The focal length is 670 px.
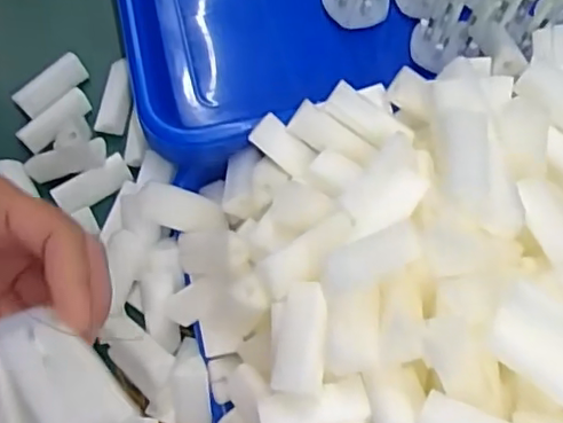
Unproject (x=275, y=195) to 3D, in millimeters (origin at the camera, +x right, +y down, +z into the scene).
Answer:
(-3, -7, 313)

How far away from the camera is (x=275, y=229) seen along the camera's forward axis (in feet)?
1.001

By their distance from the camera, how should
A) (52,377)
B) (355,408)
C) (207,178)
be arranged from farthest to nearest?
(207,178) → (355,408) → (52,377)

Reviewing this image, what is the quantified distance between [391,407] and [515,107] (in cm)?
14.3

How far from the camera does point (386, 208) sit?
28.9 cm

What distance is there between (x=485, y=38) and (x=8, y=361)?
300 millimetres

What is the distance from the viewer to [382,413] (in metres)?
0.265

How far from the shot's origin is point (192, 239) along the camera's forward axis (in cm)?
33.6

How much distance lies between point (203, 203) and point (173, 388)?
92mm

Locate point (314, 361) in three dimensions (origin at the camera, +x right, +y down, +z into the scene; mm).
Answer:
(14, 63, 278)

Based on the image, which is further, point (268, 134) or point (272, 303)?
point (268, 134)

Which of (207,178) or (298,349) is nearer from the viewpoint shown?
(298,349)

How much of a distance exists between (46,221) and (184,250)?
9.1 cm

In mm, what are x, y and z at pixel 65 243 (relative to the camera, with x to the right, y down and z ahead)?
(-84, 12, 255)

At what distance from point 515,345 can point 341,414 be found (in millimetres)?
73

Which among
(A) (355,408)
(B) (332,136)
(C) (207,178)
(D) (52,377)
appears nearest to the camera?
(D) (52,377)

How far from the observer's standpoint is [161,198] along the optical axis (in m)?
0.325

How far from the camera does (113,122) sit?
0.402 meters

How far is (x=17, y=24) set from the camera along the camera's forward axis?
90.5 cm

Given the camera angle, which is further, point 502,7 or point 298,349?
point 502,7

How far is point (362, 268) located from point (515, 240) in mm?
69

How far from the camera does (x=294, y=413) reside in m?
0.270

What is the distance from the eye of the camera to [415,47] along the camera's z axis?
39.5 cm
